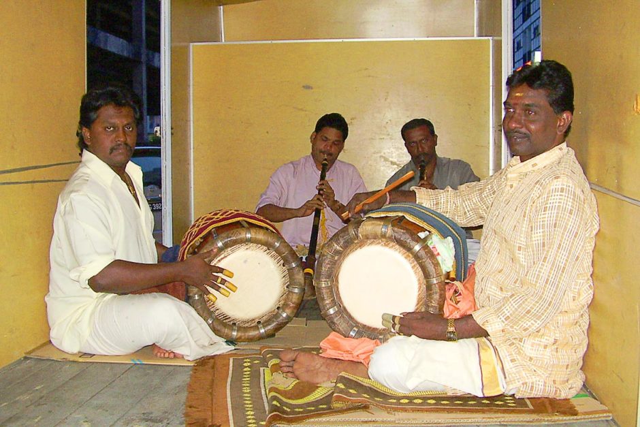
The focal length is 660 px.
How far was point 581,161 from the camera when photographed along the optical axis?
10.1 feet

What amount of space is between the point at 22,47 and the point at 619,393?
10.2 feet

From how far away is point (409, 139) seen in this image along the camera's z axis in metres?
5.05

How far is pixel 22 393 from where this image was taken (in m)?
2.85

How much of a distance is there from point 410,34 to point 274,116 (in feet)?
5.41

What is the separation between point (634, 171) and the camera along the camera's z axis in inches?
94.3

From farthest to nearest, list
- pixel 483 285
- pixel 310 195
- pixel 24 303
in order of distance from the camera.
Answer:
1. pixel 310 195
2. pixel 24 303
3. pixel 483 285

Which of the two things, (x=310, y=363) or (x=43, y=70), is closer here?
(x=310, y=363)

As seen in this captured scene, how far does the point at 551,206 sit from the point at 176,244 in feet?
12.9

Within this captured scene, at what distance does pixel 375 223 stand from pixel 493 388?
871 mm

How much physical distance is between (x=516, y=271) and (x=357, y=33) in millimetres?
4520

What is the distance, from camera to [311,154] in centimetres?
521

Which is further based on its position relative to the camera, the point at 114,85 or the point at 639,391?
the point at 114,85

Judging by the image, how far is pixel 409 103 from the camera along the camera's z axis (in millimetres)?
6039

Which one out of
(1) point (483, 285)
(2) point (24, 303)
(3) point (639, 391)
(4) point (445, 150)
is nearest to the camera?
(3) point (639, 391)

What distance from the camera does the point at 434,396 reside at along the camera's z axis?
2713 millimetres

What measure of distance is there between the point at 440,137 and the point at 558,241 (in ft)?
12.1

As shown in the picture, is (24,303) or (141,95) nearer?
(24,303)

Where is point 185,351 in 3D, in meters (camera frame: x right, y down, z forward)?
(-0.67, 0.69, 3.28)

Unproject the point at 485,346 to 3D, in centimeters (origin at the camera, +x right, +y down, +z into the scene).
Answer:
(65, 53, 260)

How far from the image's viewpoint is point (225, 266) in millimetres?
3311

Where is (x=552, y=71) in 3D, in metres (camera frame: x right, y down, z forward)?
(0.91, -0.55, 2.58)

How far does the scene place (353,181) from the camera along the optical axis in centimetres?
517
